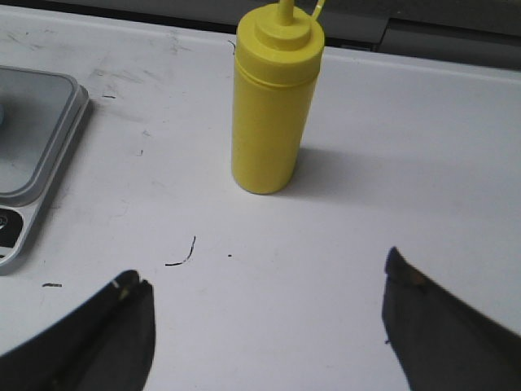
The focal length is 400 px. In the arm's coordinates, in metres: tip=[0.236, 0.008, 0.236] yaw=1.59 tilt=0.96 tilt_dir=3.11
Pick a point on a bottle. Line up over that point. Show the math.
Bottle: at (279, 50)
Where the gripper would land: below the image
Gap right in the image ≈ 0.015 m
Gap up in the image ≈ 0.180 m
Image right, in the arm's axes = (cos(yaw), sin(yaw)) = (cos(1.59), sin(1.59)) = (-0.019, 1.000)
Image up, in the arm's axes = (-sin(yaw), cos(yaw)) = (-1.000, -0.019)
Move = gap right × image right + gap up × image up = 0.015 × (-0.019, 1.000) + 0.180 × (-1.000, -0.019) = (-0.180, 0.012) m
Target = tip + move = (0.236, 0.008) + (-0.180, 0.012) = (0.056, 0.020) m
Distance to move = √((-0.180)² + 0.012²) = 0.180 m
Lined up before the move (within 0.02 m)? 0.180 ≥ 0.02, so no
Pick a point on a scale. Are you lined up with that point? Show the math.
Scale: at (44, 105)
Where the gripper would land: below the image
Gap right in the image ≈ -0.195 m
Gap up in the image ≈ 0.242 m
Image right, in the arm's axes = (cos(yaw), sin(yaw)) = (cos(1.59), sin(1.59)) = (-0.019, 1.000)
Image up, in the arm's axes = (-sin(yaw), cos(yaw)) = (-1.000, -0.019)
Move = gap right × image right + gap up × image up = -0.195 × (-0.019, 1.000) + 0.242 × (-1.000, -0.019) = (-0.238, -0.200) m
Target = tip + move = (0.236, 0.008) + (-0.238, -0.200) = (-0.002, -0.192) m
Distance to move = √((-0.238)² + (-0.200)²) = 0.311 m
Lined up (within 0.02 m)? 0.311 ≥ 0.02, so no
